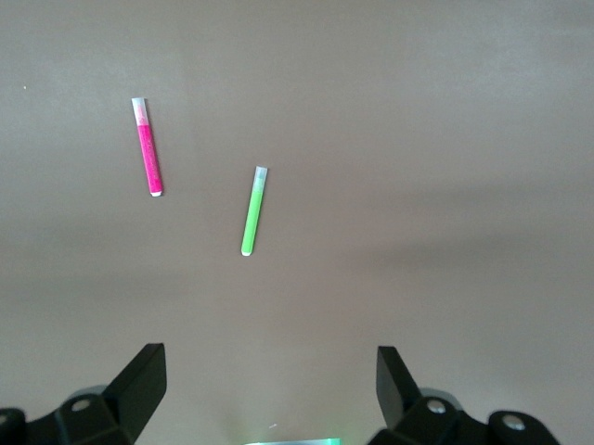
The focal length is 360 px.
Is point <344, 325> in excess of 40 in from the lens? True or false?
False.

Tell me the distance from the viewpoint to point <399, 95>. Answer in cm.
That's 48.2 cm.

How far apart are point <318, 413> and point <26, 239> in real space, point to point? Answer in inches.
I get 21.4 in.

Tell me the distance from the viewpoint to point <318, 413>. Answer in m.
Estimated at 0.619 m.

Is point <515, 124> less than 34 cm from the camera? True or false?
False.

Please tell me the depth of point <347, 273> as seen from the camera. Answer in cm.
The camera is 55.0 cm from point <347, 273>.

